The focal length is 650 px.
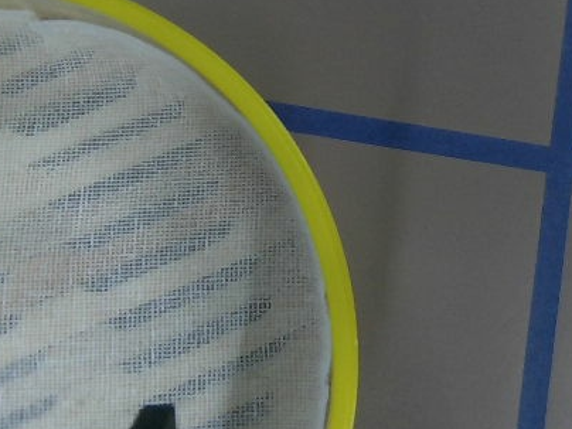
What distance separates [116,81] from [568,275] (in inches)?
6.80

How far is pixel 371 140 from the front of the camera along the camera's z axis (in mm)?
236

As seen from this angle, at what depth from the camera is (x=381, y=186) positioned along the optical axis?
0.772ft

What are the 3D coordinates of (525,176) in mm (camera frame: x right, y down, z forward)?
(88, -14, 234)

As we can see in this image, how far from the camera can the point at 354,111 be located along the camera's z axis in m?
0.24

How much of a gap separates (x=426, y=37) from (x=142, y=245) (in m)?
0.13

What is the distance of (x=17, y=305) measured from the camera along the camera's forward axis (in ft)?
0.73

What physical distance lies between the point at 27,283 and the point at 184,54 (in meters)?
0.10

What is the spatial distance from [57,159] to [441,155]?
0.439ft

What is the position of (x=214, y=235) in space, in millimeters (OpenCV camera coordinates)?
(-24, 7, 226)

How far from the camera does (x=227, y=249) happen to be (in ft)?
0.74

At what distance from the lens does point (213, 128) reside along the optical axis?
22.1 cm

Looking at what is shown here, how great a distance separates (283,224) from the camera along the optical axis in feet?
0.73

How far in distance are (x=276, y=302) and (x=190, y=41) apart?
89 millimetres

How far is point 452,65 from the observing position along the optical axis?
236mm

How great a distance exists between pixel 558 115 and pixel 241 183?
119 mm

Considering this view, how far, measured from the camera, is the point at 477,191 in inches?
9.23

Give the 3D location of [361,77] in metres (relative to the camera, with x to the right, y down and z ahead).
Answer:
(0.028, -0.050, 0.236)
